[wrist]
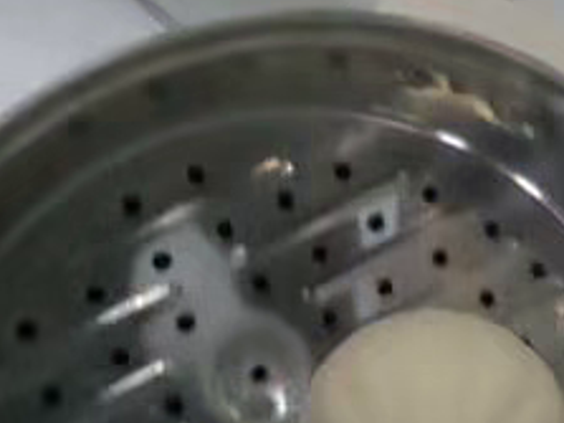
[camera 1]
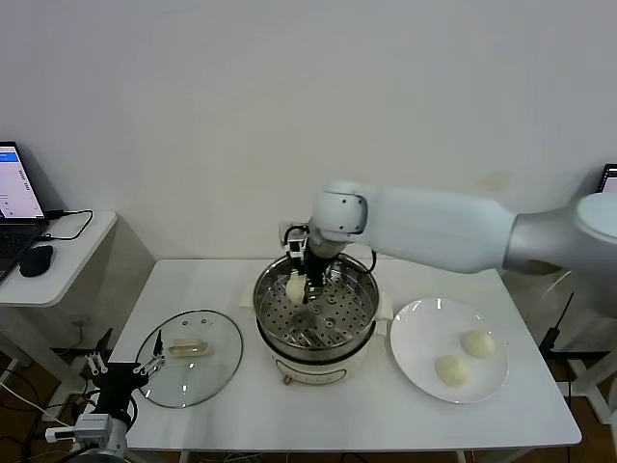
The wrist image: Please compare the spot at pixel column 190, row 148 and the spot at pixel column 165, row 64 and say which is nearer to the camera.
The spot at pixel column 165, row 64.
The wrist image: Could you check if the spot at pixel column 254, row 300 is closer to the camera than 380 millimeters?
Yes.
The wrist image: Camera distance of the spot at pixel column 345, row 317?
About 305 millimeters.
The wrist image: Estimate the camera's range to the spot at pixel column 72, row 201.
About 302 millimeters.
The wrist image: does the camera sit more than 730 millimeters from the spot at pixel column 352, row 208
No.
